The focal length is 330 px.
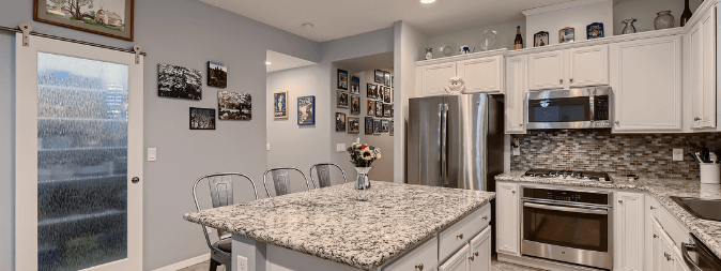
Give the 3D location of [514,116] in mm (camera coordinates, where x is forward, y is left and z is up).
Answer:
(3451, -1585, 199)

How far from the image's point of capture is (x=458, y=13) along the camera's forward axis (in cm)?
359

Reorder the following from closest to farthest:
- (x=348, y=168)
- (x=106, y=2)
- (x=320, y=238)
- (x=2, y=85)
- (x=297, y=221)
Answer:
1. (x=320, y=238)
2. (x=297, y=221)
3. (x=2, y=85)
4. (x=106, y=2)
5. (x=348, y=168)

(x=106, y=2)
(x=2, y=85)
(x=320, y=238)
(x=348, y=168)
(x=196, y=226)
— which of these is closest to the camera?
(x=320, y=238)

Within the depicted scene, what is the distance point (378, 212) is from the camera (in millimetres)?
1648

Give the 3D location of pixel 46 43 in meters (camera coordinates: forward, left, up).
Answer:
(2.36, 2.21, 0.65)

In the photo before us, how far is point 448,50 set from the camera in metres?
4.09

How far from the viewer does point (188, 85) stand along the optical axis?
3209 mm

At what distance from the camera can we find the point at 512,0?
325 cm

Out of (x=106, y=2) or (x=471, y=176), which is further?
(x=471, y=176)

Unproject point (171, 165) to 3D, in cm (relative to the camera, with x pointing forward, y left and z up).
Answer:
(309, 174, -28)

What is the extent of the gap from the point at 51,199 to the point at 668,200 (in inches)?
163

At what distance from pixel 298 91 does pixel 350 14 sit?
1.77m

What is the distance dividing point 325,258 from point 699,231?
1639 millimetres

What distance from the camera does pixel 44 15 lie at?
7.77 feet

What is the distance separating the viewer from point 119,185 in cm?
274

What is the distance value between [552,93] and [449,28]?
1.47 m

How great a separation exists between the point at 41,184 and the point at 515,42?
14.1 ft

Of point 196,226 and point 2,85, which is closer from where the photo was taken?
point 2,85

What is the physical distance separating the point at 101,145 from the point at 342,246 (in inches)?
98.0

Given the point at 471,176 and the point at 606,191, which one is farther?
the point at 471,176

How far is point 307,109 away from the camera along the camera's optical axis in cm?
494

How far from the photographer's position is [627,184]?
106 inches
